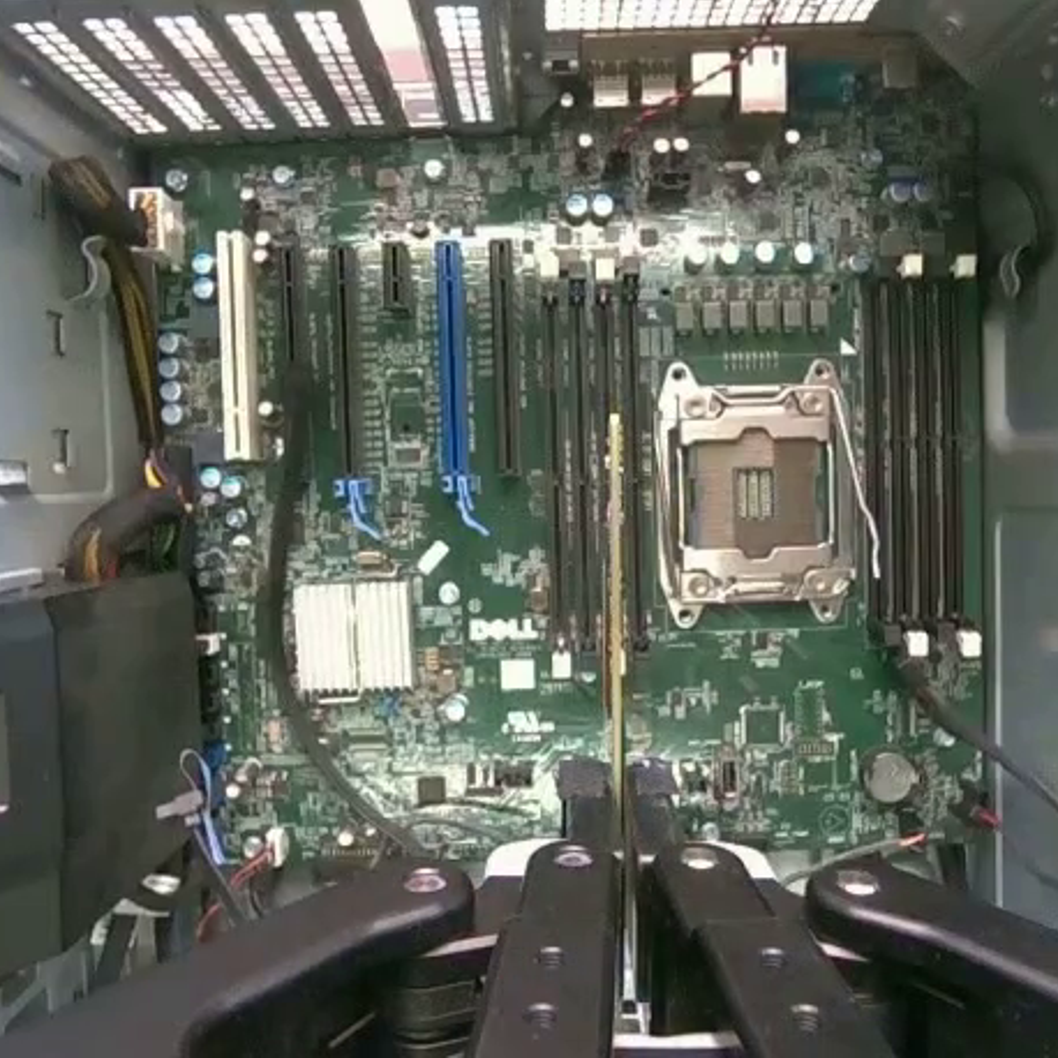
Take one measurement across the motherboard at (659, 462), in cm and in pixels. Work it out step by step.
Actual size ≈ 30.3 cm
Opposite edges: (198, 478), (978, 451)
Size in the image = sqrt((978 - 198)^2 + (478 - 451)^2) = 780 px
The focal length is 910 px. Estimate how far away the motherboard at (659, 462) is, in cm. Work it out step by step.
Depth = focal length * actual size / size in the image = 910 * 30.3 / 780 = 35.4 cm
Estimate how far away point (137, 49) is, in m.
0.274
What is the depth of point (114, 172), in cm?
33.6
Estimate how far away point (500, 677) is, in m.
0.359
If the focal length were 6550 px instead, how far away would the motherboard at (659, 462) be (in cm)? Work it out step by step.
Depth = focal length * actual size / size in the image = 6550 * 30.3 / 780 = 254.4 cm
